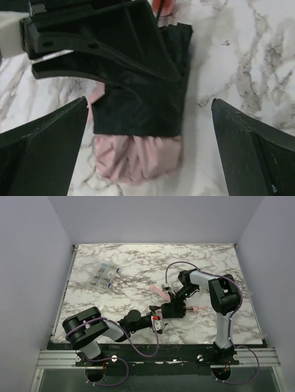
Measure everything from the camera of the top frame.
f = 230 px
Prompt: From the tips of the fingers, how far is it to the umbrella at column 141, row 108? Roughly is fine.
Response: 0.03 m

